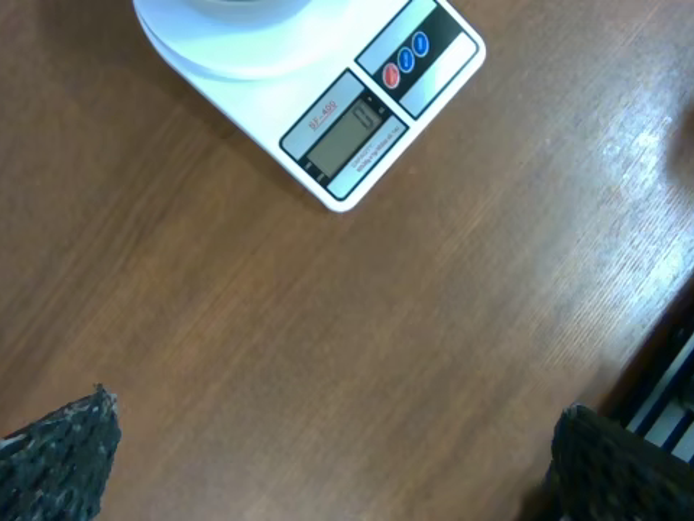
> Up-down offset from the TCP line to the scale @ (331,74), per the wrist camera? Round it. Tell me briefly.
It's 5 cm up.
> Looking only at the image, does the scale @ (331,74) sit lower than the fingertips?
No.
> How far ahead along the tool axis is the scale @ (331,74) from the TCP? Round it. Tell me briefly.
Looks like 25 cm.
